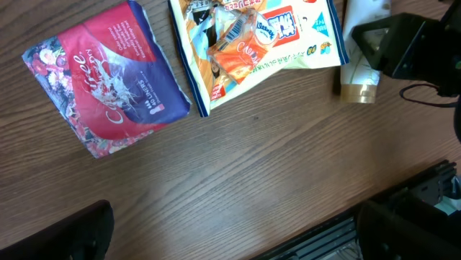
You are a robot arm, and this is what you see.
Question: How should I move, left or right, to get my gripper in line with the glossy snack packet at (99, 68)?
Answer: Left

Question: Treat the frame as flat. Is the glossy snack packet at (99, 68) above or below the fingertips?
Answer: Above

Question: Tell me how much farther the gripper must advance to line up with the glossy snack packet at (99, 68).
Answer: 16.5 centimeters

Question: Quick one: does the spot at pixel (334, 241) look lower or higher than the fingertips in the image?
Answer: Lower

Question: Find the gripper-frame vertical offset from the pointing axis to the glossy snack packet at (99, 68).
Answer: Up 2.6 centimeters

